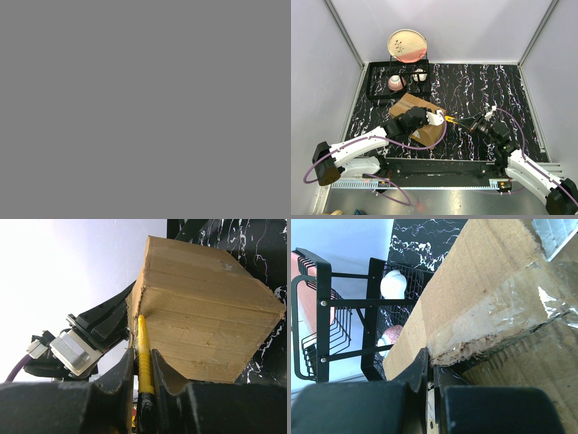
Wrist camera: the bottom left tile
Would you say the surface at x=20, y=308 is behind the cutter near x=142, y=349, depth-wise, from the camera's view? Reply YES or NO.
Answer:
YES
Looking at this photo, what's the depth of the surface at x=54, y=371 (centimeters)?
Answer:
Approximately 28.9 cm.
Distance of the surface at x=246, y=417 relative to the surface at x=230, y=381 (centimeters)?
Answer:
29.4 cm
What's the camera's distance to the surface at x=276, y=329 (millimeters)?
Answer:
I'd estimate 250 mm.
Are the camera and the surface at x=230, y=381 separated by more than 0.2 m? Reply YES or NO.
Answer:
YES
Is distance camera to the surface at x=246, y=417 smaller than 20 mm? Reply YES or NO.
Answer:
NO
